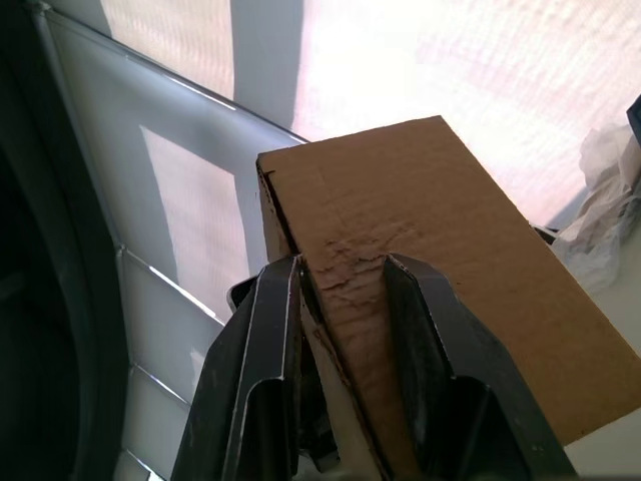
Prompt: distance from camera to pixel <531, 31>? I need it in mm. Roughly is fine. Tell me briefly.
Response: The camera is separated from pixel <531, 31> by 690 millimeters.

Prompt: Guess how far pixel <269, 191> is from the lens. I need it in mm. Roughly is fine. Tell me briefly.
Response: Pixel <269, 191> lies at roughly 120 millimeters from the camera.

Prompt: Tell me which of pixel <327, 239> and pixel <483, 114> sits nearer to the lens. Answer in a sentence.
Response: When pixel <327, 239> and pixel <483, 114> are compared by distance to the camera, the closer is pixel <327, 239>.

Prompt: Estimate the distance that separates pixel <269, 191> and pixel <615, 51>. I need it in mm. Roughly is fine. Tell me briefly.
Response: The straight-line distance between pixel <269, 191> and pixel <615, 51> is 781 millimeters.

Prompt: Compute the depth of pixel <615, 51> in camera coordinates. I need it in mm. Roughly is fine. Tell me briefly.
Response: The range from the camera to pixel <615, 51> is 643 millimeters.

